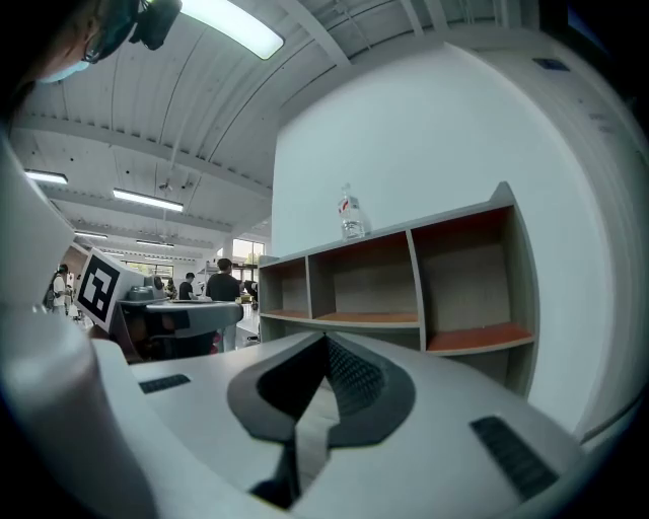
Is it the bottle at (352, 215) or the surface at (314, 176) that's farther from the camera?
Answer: I'd go with the surface at (314, 176).
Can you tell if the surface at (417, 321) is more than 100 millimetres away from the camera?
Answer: yes
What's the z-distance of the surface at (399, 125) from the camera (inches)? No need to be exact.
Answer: The camera is 18 inches from the surface at (399, 125).
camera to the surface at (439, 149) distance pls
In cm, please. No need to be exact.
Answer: 37 centimetres.
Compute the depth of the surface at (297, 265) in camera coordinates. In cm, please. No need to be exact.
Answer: 65 centimetres, roughly.
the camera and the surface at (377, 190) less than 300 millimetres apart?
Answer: no
